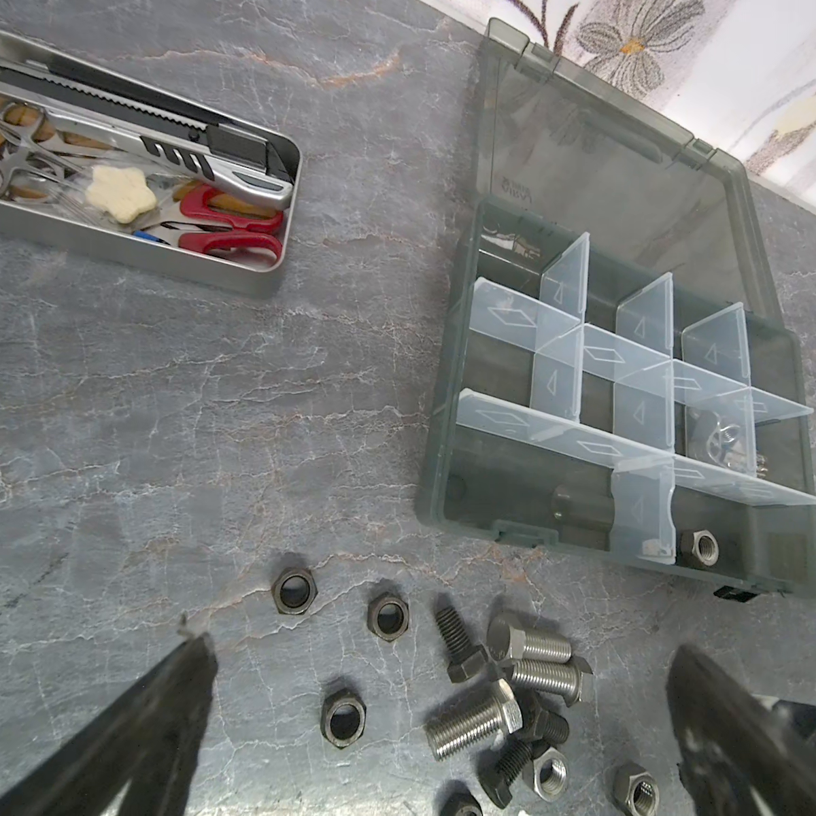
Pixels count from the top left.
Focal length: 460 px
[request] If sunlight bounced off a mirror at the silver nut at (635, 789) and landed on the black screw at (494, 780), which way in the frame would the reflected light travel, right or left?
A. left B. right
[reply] A
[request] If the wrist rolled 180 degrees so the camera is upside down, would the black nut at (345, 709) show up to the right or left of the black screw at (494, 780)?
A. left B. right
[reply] B
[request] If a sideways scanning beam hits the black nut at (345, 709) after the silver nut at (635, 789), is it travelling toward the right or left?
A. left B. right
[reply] A
